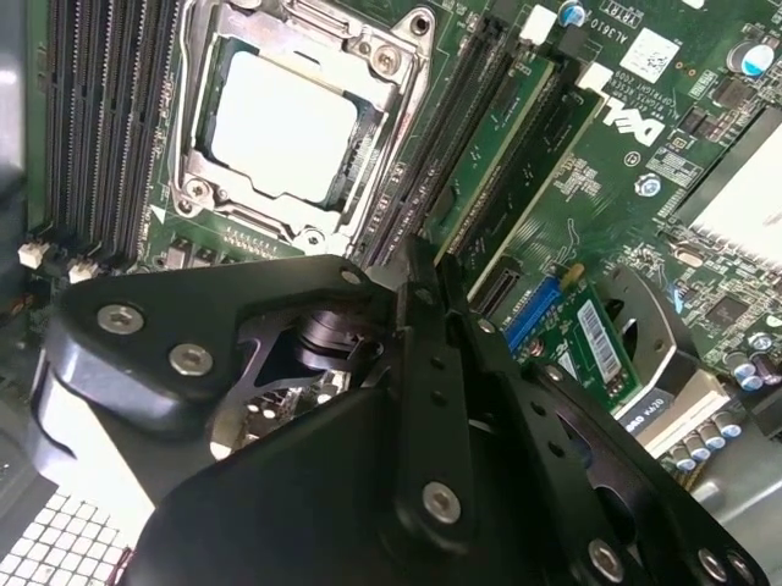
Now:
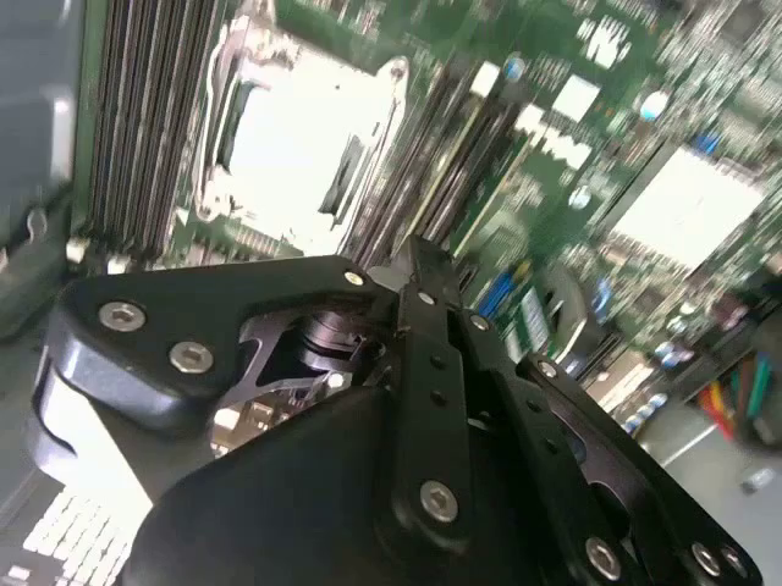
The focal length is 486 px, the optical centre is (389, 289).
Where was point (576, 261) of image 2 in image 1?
[639, 263]
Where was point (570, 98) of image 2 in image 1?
[642, 53]
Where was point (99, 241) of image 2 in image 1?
[59, 245]
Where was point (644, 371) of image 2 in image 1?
[719, 399]
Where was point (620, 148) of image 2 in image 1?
[704, 119]
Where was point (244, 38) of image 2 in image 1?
out of view
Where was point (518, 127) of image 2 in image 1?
[576, 92]
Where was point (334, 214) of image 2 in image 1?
[341, 207]
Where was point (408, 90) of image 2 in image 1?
[435, 48]
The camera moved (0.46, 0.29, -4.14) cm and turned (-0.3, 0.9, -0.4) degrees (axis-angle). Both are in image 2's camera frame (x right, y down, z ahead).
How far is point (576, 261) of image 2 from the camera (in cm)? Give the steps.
Match in image 1: (639, 263)
Lens distortion: small
With the camera's turn undone = (639, 263) rotated by (0.3, -0.9, 0.4) degrees = (630, 262)
Shift in x = 630 - 576 = 54 px
Pixels from centre = 630 - 389 = 241 px
Depth = (focal length · move right - pixels from centre · move ahead) / shift = (486 · 0.46 - 241 · (-4.14)) / 54 = (223.56 - (-997.74)) / 54 = 1221.3 / 54 = 22.6 cm
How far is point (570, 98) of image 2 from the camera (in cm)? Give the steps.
Match in image 1: (642, 53)
Lens distortion: small
With the camera's turn undone = (642, 53) rotated by (0.3, -0.9, 0.4) degrees = (635, 53)
Shift in x = 635 - 570 = 65 px
Pixels from centre = 635 - 389 = 246 px
Depth = (focal length · move right - pixels from centre · move ahead) / shift = (486 · 0.46 - 246 · (-4.14)) / 65 = (223.56 - (-1018.44)) / 65 = 1242 / 65 = 19.1 cm
